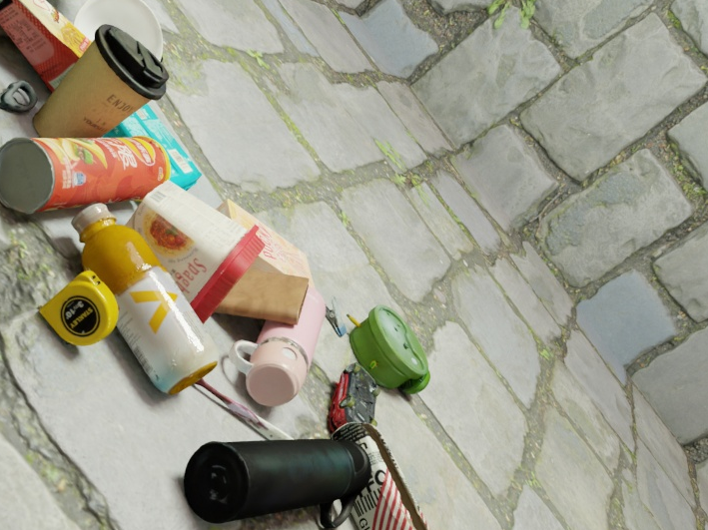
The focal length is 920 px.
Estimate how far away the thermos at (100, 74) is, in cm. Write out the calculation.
Edge pixels: (121, 29), (43, 137)
True size parallel to the image plane: about 13.8 cm
Apparent size = sqrt((121 - 43)^2 + (137 - 29)^2) = 133 px
Distance from the camera = focal length * true size / apparent size = 920 * 13.8 / 133 = 95.5 cm
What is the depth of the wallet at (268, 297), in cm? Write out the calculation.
Edge pixels: (226, 295), (299, 317)
True size parallel to the image plane: about 8.8 cm
Apparent size = sqrt((299 - 226)^2 + (317 - 295)^2) = 76 px
Distance from the camera = focal length * true size / apparent size = 920 * 8.8 / 76 = 106.5 cm
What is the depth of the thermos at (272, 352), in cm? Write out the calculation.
Edge pixels: (239, 370), (325, 302)
True size parallel to the image plane: about 12.4 cm
Apparent size = sqrt((325 - 239)^2 + (370 - 302)^2) = 110 px
Distance from the camera = focal length * true size / apparent size = 920 * 12.4 / 110 = 103.7 cm
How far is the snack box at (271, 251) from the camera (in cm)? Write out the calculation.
Edge pixels: (224, 201), (309, 283)
True size parallel to the image plane: about 15.4 cm
Apparent size = sqrt((309 - 224)^2 + (283 - 201)^2) = 118 px
Distance from the camera = focal length * true size / apparent size = 920 * 15.4 / 118 = 120.1 cm
